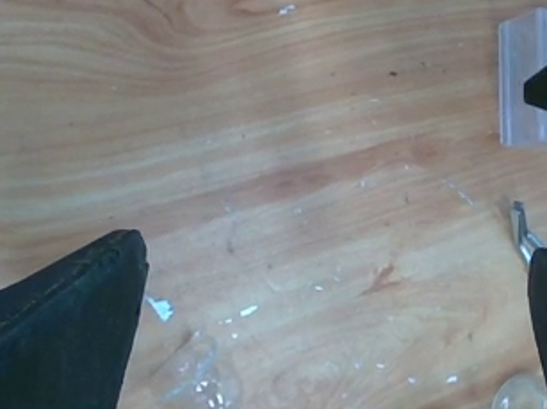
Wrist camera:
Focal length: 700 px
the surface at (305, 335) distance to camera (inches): 13.8
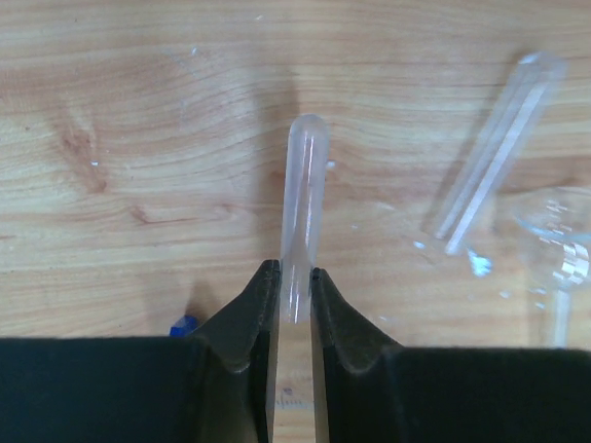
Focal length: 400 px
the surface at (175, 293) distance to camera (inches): 7.2
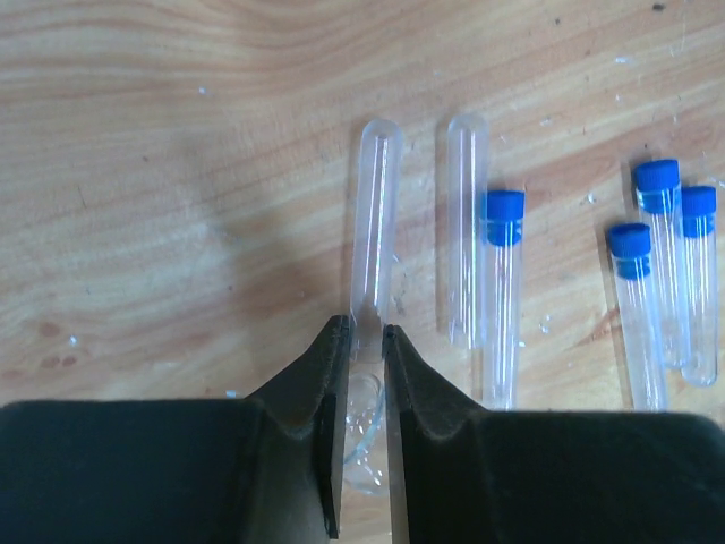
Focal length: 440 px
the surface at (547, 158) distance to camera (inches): 5.9
